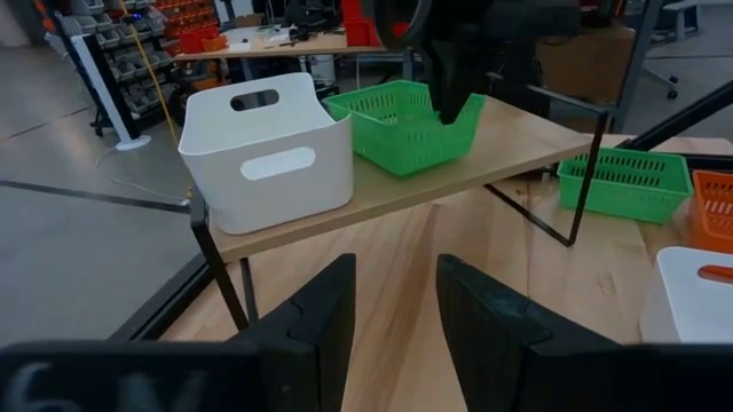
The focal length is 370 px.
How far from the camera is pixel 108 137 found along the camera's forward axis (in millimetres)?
3653

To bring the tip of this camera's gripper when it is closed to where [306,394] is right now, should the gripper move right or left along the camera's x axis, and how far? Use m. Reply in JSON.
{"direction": "left", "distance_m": 0.019}

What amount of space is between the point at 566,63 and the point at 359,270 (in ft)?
6.93

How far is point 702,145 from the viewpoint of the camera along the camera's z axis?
650 millimetres

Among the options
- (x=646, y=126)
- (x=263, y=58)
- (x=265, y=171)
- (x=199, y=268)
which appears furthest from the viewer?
(x=263, y=58)

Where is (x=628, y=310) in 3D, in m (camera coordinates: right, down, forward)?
(0.273, 0.107, 0.387)

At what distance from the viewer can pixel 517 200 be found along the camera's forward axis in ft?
1.87

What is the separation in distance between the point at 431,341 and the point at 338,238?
0.21m

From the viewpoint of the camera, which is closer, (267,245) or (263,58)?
(267,245)

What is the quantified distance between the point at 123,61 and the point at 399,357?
13.797 feet

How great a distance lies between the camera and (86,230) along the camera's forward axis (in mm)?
2310

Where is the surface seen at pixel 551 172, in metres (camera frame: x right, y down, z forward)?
(0.298, -0.061, 0.604)

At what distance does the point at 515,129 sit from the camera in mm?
434

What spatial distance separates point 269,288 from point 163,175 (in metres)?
2.81

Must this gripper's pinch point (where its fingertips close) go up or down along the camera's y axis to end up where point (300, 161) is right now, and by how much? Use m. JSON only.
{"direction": "up", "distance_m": 0.057}

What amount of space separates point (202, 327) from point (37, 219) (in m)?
2.91

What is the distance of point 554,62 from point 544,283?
2.05 metres

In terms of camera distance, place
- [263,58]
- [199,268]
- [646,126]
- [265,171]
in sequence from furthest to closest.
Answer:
[263,58], [646,126], [199,268], [265,171]

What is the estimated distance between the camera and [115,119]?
3356mm

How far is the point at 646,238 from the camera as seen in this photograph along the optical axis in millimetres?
472

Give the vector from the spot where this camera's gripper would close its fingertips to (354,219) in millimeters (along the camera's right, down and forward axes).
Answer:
(-23, -11, 219)

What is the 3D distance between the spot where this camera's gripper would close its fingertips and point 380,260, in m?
0.38

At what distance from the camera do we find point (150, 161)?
308.9 cm

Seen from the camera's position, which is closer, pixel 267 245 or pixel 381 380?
pixel 267 245

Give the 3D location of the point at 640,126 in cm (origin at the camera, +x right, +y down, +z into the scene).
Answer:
(187.6, -57.4, 253.4)

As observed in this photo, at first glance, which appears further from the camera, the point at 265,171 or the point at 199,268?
the point at 199,268

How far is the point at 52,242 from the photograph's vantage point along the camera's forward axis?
2249 millimetres
